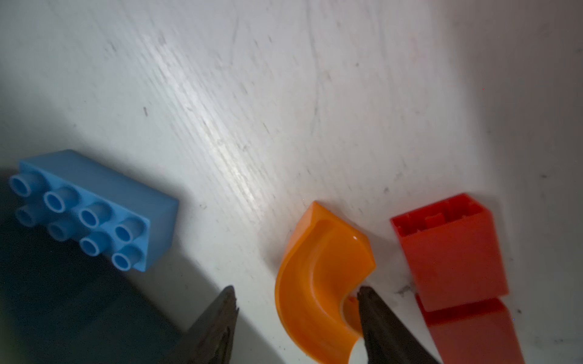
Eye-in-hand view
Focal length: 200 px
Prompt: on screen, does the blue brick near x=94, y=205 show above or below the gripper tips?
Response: above

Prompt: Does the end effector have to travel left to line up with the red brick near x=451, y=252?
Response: nope

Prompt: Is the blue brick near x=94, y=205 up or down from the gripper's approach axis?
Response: up

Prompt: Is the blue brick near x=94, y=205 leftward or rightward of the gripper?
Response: left

